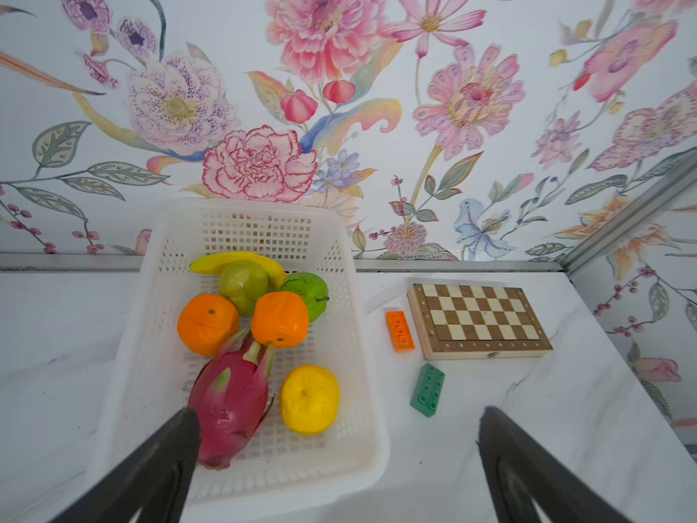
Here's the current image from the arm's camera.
Question: Taking the gripper as zero, is the dragon fruit located at <228, 399>'s sideways error toward the camera's right or left?
[A] left
[B] right
Answer: A

Question: Would panning the wrist camera slightly left bring the dragon fruit located at <228, 399> nearer the image centre?
[A] no
[B] yes
Answer: B

